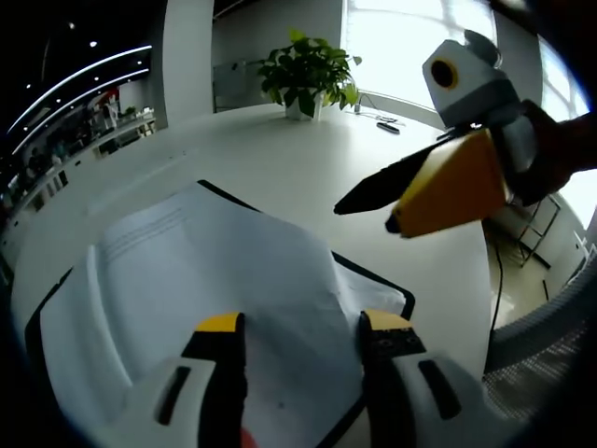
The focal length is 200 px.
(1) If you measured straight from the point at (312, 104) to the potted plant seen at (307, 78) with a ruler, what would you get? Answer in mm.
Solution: 94 mm
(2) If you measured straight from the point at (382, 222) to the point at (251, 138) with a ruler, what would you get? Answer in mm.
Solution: 385 mm
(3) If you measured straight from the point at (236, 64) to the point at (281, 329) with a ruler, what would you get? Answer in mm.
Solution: 3368 mm
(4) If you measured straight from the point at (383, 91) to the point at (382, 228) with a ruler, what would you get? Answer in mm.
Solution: 2215 mm
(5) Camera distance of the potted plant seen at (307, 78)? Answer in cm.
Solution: 50.6 cm
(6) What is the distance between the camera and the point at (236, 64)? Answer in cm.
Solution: 215.3 cm
